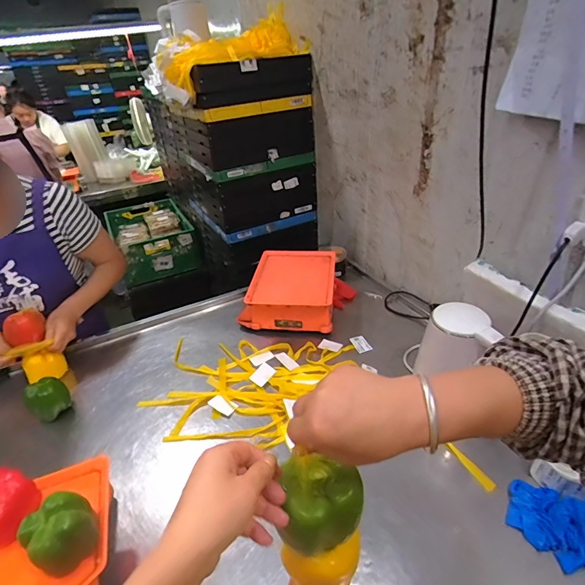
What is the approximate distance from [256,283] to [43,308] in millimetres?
555

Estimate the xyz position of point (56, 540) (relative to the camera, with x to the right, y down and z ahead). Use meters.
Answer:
(-0.294, 0.308, 0.463)

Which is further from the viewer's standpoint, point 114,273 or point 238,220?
point 238,220

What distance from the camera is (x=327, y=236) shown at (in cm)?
145.1

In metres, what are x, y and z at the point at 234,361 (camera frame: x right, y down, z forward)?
(-0.152, 0.180, 0.972)

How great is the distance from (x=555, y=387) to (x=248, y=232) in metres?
1.199

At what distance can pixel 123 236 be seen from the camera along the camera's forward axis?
2.100 meters

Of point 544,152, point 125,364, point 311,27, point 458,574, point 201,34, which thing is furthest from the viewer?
point 201,34

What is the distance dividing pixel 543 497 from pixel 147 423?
0.772 meters

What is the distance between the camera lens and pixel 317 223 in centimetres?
150.3

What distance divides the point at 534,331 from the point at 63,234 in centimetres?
111.2

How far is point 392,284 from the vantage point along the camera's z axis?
1176 millimetres

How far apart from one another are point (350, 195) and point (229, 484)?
110.2 cm

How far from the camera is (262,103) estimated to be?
1.277m

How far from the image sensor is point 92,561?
502 millimetres

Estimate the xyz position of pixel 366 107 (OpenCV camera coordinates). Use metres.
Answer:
(0.217, -0.545, 1.099)

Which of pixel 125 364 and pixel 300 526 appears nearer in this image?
pixel 300 526

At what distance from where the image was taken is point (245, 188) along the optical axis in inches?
52.81

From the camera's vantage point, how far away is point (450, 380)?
1.023ft

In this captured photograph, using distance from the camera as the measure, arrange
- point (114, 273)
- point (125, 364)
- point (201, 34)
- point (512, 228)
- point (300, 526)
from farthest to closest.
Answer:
1. point (201, 34)
2. point (114, 273)
3. point (125, 364)
4. point (512, 228)
5. point (300, 526)

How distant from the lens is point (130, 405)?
0.892 m

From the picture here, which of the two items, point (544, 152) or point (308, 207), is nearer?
point (544, 152)

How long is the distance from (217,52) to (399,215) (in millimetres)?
808
